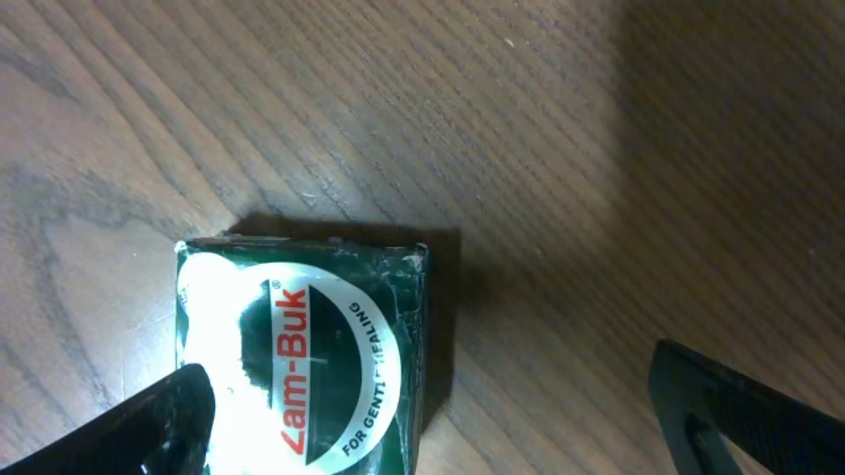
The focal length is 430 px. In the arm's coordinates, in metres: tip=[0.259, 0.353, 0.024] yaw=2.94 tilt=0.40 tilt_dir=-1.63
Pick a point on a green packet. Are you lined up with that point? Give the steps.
Green packet: at (304, 312)
Going straight down, the gripper lands at: (420, 376)
Gap right in the picture ≈ -0.028 m
Gap up in the picture ≈ 0.016 m
Picture right, in the arm's axes = (cos(yaw), sin(yaw)) = (cos(2.94), sin(2.94)) = (-0.980, 0.200)
Picture up, in the arm's axes = (-sin(yaw), cos(yaw)) = (-0.200, -0.980)
Move = gap right · picture right + gap up · picture up = -0.028 · (-0.980, 0.200) + 0.016 · (-0.200, -0.980) = (0.024, -0.021) m
Goal = tip + move = (0.259, 0.353) + (0.024, -0.021) = (0.283, 0.332) m
Length of the move = √(0.024² + (-0.021)²) = 0.032 m
Lined up (within 0.02 m)? 0.032 ≥ 0.02, so no
